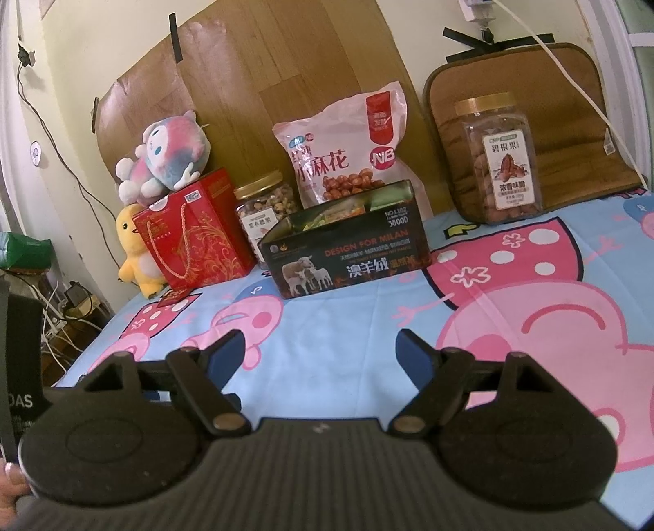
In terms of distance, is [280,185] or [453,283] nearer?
[453,283]

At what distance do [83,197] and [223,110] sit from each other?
1.813 ft

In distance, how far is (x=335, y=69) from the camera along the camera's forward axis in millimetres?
456

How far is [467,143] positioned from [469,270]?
0.564ft

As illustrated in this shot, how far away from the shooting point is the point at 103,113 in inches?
23.27

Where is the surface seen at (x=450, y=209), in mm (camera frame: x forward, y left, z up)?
(497, -231, 91)

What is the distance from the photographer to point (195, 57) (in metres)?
0.487

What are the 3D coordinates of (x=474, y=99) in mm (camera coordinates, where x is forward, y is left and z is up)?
(312, -199, 206)

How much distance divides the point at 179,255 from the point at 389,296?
0.430m

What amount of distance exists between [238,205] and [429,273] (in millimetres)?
332

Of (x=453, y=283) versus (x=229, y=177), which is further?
(x=229, y=177)

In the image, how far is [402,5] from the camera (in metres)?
0.370

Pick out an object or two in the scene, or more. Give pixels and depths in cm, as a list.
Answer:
- pink plush [163, 159]: 48.7 cm
- pink snack bag [348, 150]: 46.6 cm
- dark box [348, 253]: 36.1 cm
- brown cushion [531, 102]: 37.0 cm
- red gift bag [191, 241]: 54.1 cm

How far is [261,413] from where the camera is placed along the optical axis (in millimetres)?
241

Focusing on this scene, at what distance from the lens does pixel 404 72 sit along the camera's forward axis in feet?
1.425

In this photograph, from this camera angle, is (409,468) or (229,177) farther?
(229,177)

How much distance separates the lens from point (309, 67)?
462 mm

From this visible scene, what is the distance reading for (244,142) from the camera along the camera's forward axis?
56.5cm
